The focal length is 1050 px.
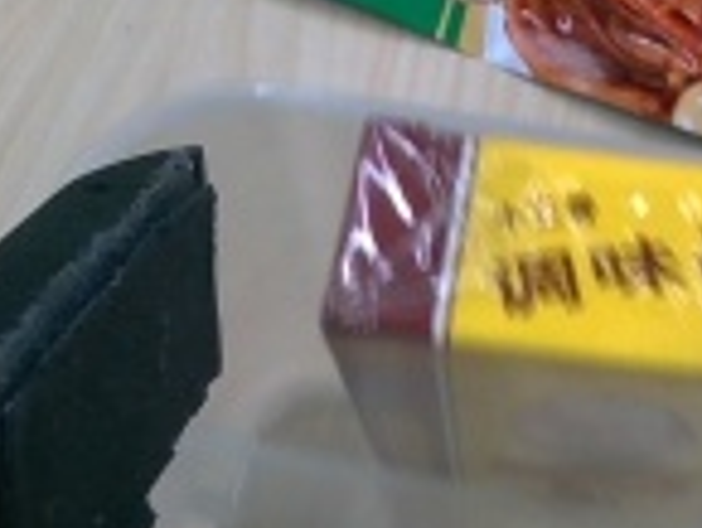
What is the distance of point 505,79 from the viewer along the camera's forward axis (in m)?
0.26

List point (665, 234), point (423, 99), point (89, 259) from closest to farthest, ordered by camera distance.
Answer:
point (89, 259)
point (665, 234)
point (423, 99)

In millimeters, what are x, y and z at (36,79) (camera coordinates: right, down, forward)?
(-78, -47, 278)

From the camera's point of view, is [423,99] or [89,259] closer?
[89,259]

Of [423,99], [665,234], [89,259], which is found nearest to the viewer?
[89,259]

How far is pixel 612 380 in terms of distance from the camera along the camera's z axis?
0.349 feet

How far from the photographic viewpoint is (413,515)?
0.616ft

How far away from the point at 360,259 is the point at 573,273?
0.02 m

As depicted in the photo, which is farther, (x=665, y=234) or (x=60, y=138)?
(x=60, y=138)

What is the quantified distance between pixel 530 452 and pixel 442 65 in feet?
0.49

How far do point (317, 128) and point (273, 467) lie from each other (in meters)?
0.06

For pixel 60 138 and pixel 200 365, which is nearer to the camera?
pixel 200 365

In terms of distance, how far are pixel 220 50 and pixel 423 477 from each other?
0.488 ft

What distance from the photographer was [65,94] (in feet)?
0.90

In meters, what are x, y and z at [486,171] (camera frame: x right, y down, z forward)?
(0.014, -0.010, 0.110)

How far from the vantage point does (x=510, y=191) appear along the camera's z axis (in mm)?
109

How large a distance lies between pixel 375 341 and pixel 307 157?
0.06m

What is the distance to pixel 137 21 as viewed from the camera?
283 millimetres

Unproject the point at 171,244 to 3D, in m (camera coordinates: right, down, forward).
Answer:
(-0.014, -0.002, 0.087)

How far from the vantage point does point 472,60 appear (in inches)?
10.52

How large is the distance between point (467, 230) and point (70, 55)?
19.7 cm

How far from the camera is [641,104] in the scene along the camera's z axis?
24.8 cm

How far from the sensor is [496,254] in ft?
0.35
